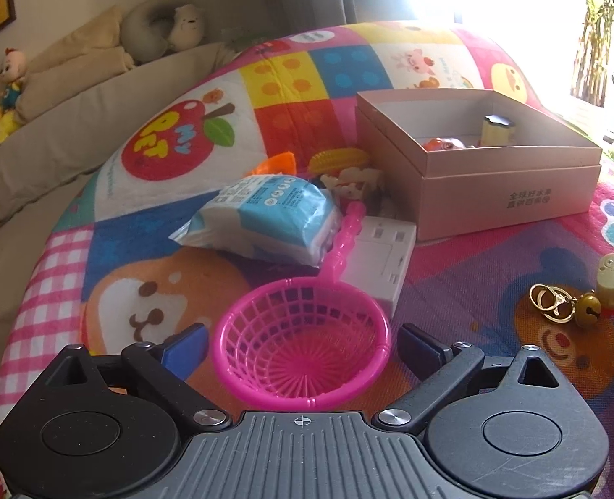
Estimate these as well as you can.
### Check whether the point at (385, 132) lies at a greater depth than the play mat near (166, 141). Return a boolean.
False

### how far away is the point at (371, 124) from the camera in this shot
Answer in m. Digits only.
0.280

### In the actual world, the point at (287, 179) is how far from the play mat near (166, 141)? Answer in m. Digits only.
0.178

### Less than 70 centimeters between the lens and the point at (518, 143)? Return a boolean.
True

